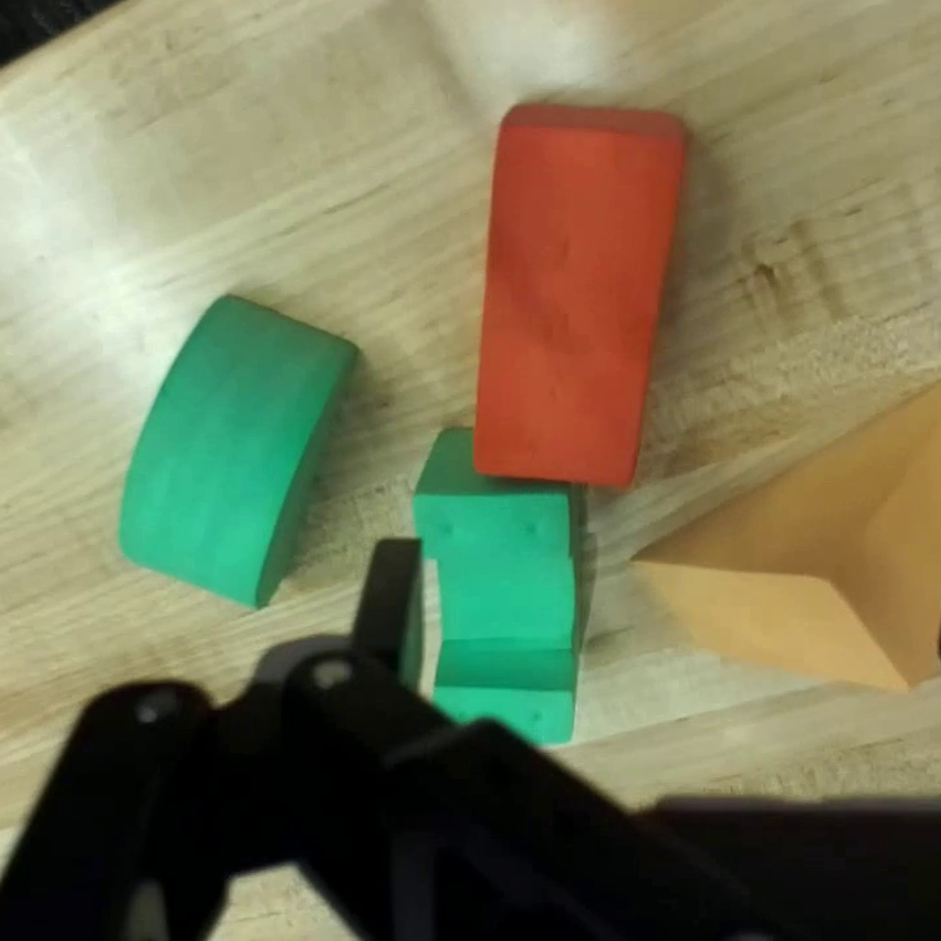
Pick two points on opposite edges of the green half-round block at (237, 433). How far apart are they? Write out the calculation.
Actual size ≈ 7.2 cm
Opposite edges: (188, 582), (278, 312)
Size in the image = √((278 - 188)² + (582 - 312)²) = 285 px
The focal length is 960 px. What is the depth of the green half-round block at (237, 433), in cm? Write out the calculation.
Depth = focal length · actual size / size in the image = 960 · 7.2 / 285 = 24.3 cm
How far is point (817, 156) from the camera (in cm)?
21.6
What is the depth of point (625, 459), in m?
0.210
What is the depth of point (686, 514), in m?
0.259
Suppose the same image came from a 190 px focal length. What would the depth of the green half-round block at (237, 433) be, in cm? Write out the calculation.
Depth = focal length · actual size / size in the image = 190 · 7.2 / 285 = 4.8 cm
